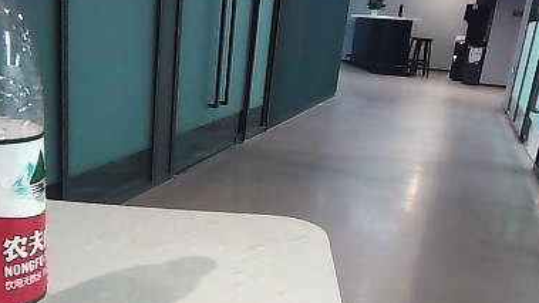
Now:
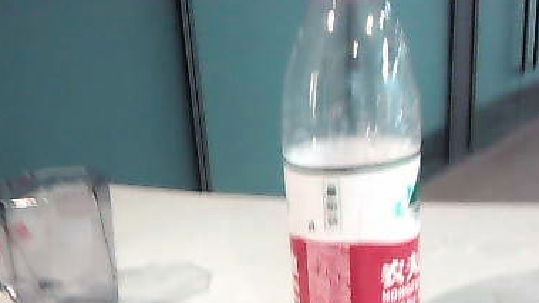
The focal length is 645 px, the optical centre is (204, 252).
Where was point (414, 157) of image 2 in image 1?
[37, 137]
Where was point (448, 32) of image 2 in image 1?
[153, 59]
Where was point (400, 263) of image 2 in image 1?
[22, 240]
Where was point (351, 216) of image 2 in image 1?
out of view
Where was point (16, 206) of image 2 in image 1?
out of view
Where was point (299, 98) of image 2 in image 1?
out of view
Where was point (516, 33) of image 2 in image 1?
[212, 71]
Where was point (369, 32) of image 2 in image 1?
out of view
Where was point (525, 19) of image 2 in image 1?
[219, 60]
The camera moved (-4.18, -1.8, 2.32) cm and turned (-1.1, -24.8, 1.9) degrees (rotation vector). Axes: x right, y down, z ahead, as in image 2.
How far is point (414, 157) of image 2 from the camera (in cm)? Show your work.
In image 1: (37, 137)
Lens distortion: small
Corrected for the turn = (37, 137) rotated by (1.1, 24.8, -1.9) degrees = (317, 127)
Shift in x = 317 - 414 = -97 px
Pixels from centre = 317 - 204 = 113 px
Depth = (focal length · move right - pixels from centre · move ahead) / shift = (645 · (-4.18) - 113 · 2.32) / (-97) = (-2696.1 - 262.16) / (-97) = -2958.26 / (-97) = 30.5 cm
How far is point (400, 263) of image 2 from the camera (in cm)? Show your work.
In image 1: (22, 240)
Lens distortion: small
Corrected for the turn = (22, 240) rotated by (1.1, 24.8, -1.9) degrees = (306, 229)
Shift in x = 306 - 400 = -94 px
Pixels from centre = 306 - 204 = 102 px
Depth = (focal length · move right - pixels from centre · move ahead) / shift = (645 · (-4.18) - 102 · 2.32) / (-94) = (-2696.1 - 236.64) / (-94) = -2932.74 / (-94) = 31.2 cm
